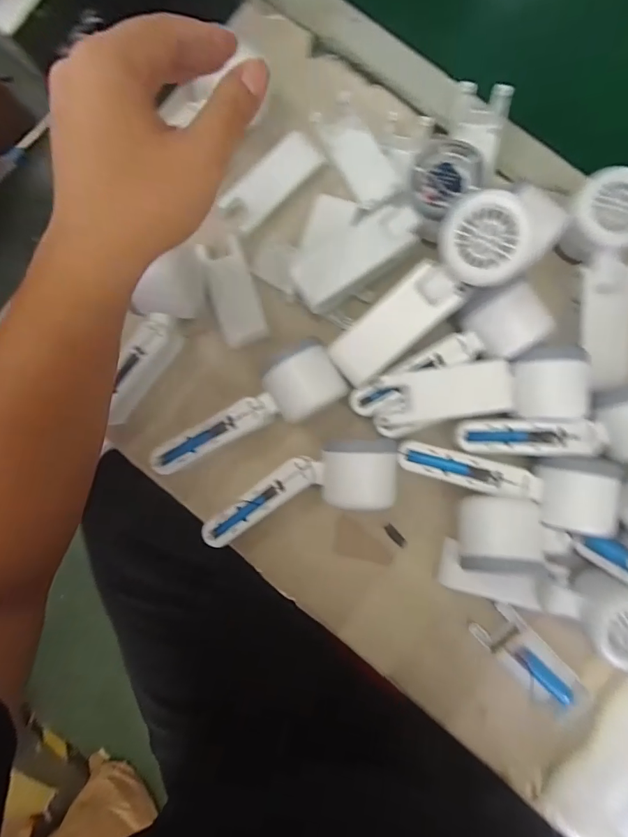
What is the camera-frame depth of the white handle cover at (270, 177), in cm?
37.7
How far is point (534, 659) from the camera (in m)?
0.340
